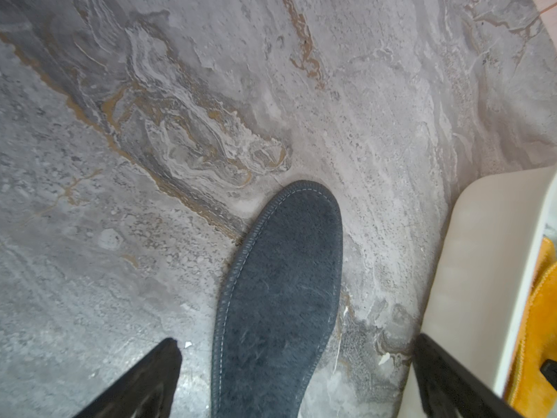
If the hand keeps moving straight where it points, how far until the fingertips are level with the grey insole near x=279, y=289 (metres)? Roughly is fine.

About 0.05 m

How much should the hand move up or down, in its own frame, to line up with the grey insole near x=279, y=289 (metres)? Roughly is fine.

Down: 0.02 m

